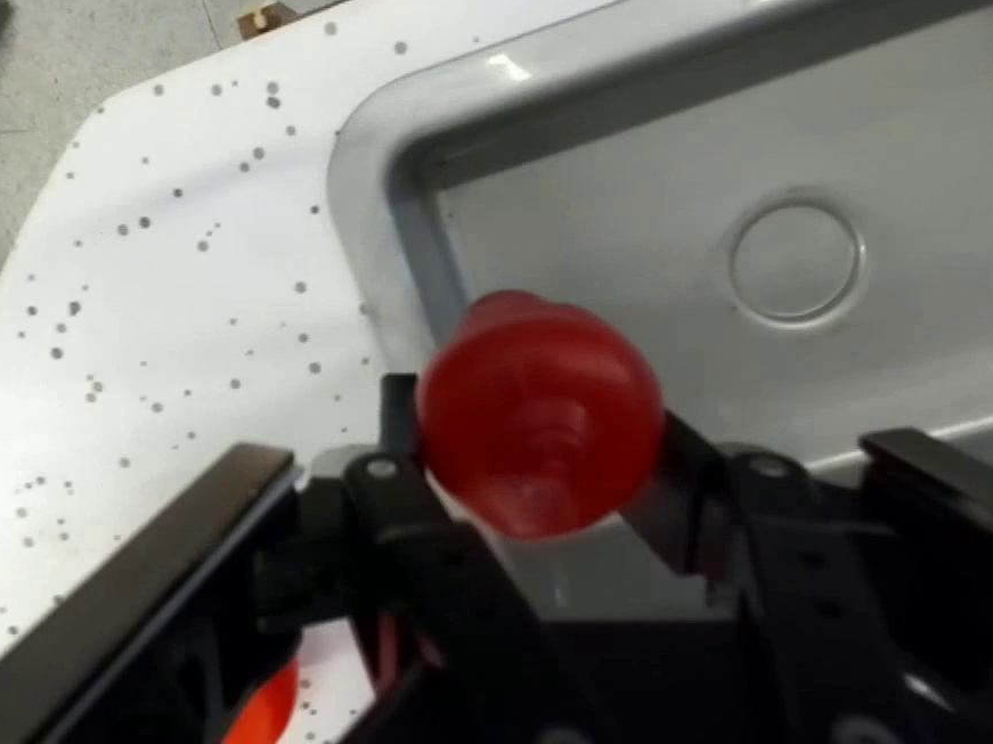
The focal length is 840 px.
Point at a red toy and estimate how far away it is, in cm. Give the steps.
Position in the image: (543, 409)
Edges: (443, 352), (639, 488)
Size in the image = sqrt((639 - 443)**2 + (488 - 352)**2) = 239 px
Real size ~ 3.8 cm
Depth = focal length * real size / size in the image = 840 * 3.8 / 239 = 13.4 cm
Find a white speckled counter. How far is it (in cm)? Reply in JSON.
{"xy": [182, 323], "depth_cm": 22.7}
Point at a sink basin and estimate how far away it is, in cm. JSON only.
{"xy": [615, 207], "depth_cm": 27.0}
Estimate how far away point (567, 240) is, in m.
0.274
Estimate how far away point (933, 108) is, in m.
0.252
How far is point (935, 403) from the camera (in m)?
0.274
